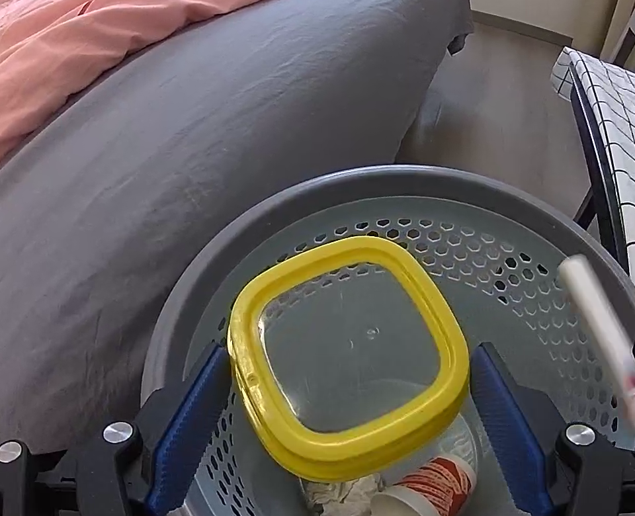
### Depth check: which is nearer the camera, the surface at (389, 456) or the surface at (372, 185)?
The surface at (389, 456).

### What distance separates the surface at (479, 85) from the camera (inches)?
49.1 inches.

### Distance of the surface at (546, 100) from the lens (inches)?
47.6 inches.

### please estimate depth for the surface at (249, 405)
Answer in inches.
4.0 inches.

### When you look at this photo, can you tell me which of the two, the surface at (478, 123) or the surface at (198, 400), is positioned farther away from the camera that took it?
The surface at (478, 123).

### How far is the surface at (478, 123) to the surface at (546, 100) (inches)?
15.0 inches.

